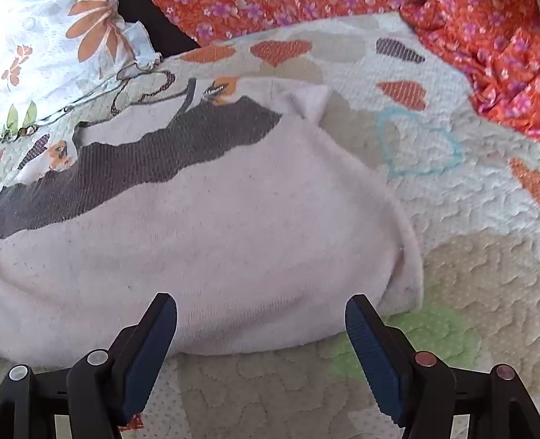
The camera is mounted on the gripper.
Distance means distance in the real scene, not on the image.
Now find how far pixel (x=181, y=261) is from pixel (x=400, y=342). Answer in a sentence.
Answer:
It's about 13.9 centimeters.
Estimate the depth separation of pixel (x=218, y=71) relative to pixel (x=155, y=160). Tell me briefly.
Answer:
by 12.2 centimeters
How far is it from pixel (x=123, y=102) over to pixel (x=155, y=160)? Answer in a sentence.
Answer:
The distance is about 19.8 centimeters.
